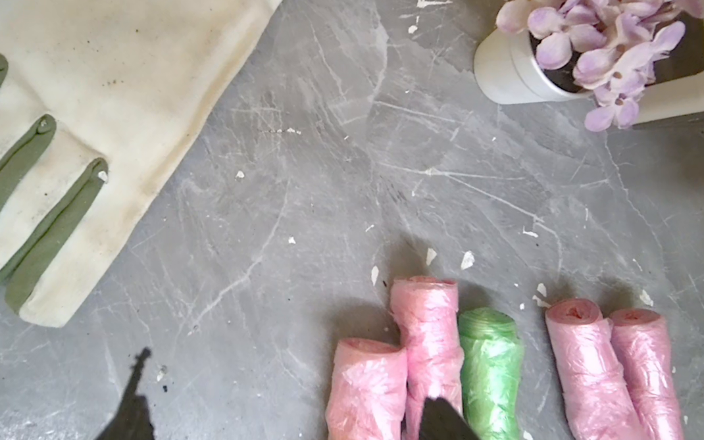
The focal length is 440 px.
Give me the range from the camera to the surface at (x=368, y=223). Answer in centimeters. 29.6 centimeters
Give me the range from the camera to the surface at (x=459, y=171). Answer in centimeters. 32.5 centimeters
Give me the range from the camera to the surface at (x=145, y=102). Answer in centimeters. 22.6 centimeters
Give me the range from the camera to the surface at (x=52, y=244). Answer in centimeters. 20.7 centimeters
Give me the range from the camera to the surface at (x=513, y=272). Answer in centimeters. 34.3 centimeters
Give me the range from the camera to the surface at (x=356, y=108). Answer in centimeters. 29.3 centimeters
